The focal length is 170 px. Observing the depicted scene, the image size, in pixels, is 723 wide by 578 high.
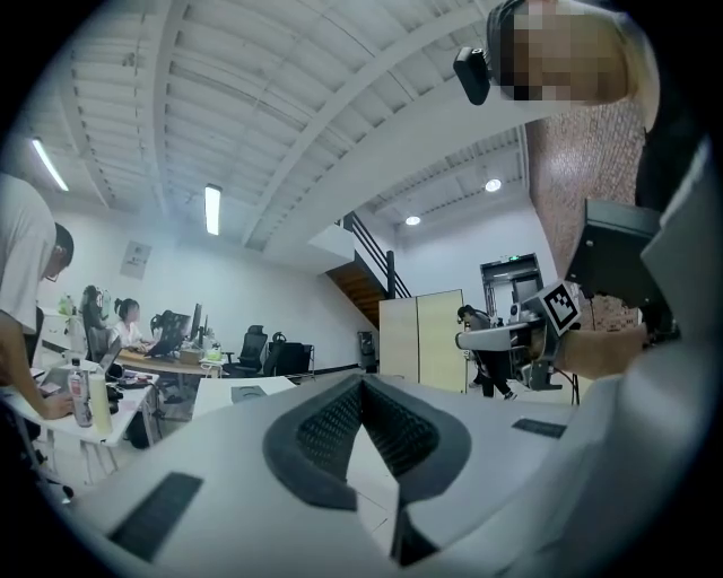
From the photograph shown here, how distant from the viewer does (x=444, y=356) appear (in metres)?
3.194

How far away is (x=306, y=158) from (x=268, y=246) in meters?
2.537

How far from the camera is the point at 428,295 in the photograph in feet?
12.063

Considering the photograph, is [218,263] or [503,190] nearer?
[218,263]

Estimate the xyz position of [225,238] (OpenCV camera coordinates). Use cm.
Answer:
(-322.6, -116.1, 328.4)

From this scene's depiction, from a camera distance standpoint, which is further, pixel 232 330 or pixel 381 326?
pixel 381 326

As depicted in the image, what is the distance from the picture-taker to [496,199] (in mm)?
6134

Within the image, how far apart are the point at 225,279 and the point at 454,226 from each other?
8885 millimetres

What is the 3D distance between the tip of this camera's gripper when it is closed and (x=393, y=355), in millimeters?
4229

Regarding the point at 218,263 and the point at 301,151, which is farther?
the point at 218,263

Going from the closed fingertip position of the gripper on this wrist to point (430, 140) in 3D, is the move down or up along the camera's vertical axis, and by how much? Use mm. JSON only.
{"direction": "up", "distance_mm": 1340}

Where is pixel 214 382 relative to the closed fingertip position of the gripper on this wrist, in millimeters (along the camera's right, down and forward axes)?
(-1057, 610, 773)

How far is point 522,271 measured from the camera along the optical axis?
213.74 inches

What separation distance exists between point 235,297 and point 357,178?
351.6cm

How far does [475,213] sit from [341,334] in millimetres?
7839

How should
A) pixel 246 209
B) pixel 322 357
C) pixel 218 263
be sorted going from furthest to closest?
1. pixel 322 357
2. pixel 218 263
3. pixel 246 209

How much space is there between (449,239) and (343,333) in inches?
247.05

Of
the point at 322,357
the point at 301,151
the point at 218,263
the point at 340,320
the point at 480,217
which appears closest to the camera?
the point at 301,151

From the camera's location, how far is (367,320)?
6506 millimetres

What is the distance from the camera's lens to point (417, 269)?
8058 millimetres

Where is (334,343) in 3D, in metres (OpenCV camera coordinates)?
(-0.883, 1.747, 5.161)

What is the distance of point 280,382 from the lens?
3.791 feet

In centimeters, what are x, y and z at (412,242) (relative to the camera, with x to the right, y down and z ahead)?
(257.4, -239.2, 848.5)

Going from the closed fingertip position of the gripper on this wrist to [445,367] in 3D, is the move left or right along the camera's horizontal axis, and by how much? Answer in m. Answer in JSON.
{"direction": "right", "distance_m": 1.686}

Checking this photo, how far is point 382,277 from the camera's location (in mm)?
5655

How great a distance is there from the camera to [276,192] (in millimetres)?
2343

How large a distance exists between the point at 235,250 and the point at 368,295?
3996 mm
